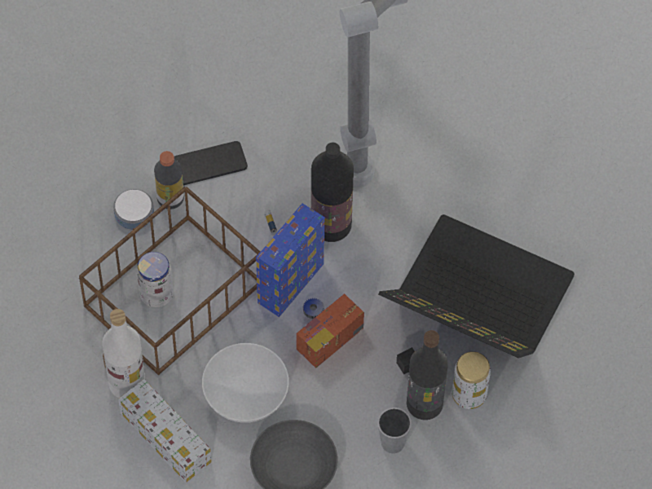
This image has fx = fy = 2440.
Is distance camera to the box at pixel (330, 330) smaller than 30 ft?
yes
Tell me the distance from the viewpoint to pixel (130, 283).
approximately 16.9 ft
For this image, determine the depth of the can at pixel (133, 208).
approximately 17.1 ft
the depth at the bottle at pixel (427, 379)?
approximately 15.9 ft
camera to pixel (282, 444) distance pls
approximately 16.3 ft
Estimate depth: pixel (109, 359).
approximately 16.0 ft
